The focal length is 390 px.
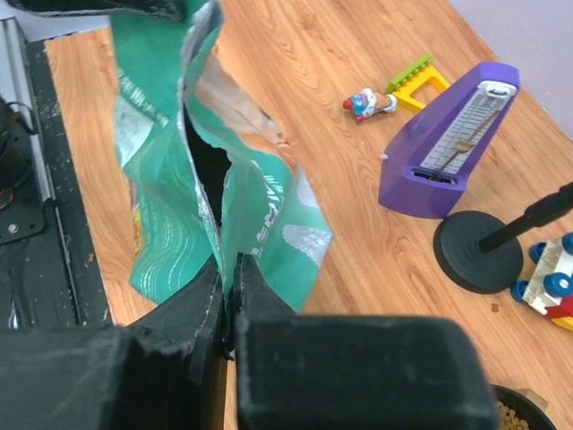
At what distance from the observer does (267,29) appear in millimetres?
654

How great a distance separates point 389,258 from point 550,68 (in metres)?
0.403

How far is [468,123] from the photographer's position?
1.365 feet

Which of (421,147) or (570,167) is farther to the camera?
(570,167)

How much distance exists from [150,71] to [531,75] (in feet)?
2.197

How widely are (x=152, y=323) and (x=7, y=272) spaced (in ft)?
1.523

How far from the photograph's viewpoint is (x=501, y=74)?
37.9 centimetres

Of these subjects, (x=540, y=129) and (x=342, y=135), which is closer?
(x=342, y=135)

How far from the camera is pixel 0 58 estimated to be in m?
0.559

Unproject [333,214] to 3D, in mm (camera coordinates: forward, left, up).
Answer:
(519, -61, 1)

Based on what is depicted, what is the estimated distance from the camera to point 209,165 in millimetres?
153

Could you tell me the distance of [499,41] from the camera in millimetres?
677

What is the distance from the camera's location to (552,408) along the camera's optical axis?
1.484 feet

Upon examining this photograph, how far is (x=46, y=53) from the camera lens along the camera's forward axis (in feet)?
1.940

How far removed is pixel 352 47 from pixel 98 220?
49.3 cm

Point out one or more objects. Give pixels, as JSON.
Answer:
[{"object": "bag", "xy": [160, 179]}]

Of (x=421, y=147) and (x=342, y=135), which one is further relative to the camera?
(x=342, y=135)

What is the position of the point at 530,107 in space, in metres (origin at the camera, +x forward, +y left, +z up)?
(0.647, -0.386, 0.172)
